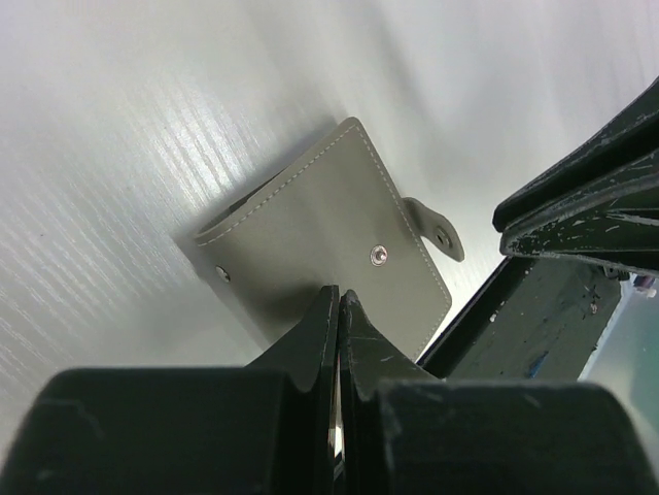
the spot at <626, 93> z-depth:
35.2 centimetres.
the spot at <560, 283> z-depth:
28.9 centimetres.
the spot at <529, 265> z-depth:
26.7 centimetres.
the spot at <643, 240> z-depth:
14.1 centimetres.
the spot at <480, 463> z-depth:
2.9 centimetres.
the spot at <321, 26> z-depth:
16.3 centimetres.
